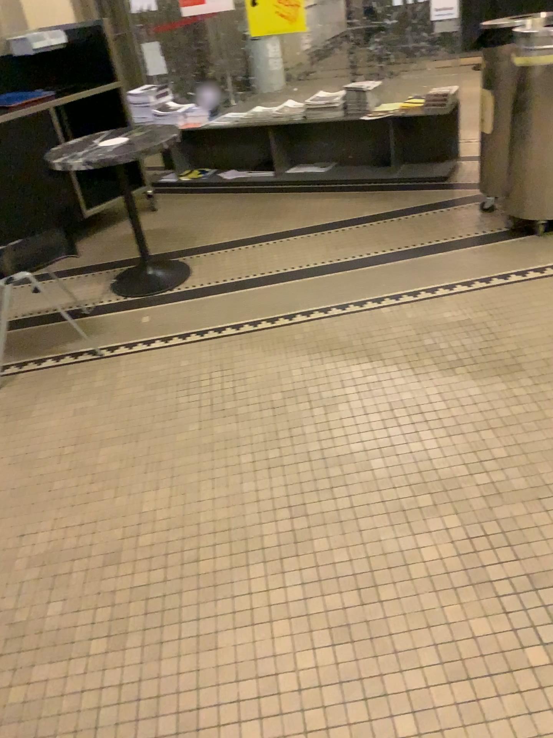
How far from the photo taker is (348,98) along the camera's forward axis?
4.14 metres

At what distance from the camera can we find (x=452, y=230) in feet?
10.7

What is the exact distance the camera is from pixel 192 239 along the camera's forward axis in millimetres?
3709

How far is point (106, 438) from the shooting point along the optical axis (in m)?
2.17

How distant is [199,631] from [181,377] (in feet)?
3.74

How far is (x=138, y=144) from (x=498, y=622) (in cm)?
257

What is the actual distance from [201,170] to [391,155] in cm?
150

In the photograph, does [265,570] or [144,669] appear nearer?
[144,669]

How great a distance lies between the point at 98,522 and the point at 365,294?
157 centimetres

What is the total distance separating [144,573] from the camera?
1.64 meters

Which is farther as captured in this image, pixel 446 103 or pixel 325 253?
pixel 446 103

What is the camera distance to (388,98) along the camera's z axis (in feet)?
13.4

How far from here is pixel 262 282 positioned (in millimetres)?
3072

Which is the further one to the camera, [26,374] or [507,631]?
[26,374]

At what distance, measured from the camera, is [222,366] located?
8.07ft

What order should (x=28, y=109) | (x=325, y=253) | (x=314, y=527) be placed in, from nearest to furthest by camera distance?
(x=314, y=527), (x=325, y=253), (x=28, y=109)

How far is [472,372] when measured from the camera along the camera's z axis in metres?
2.19

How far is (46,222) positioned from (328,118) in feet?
6.45

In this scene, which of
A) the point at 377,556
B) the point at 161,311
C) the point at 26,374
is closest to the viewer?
the point at 377,556

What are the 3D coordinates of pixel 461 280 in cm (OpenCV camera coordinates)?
(84, -37, 278)

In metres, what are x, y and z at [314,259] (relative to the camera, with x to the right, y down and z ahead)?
(0.20, -0.53, 3.22)

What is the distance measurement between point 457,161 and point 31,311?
294cm

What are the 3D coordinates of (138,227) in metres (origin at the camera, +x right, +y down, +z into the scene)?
(-0.73, -0.71, 3.26)
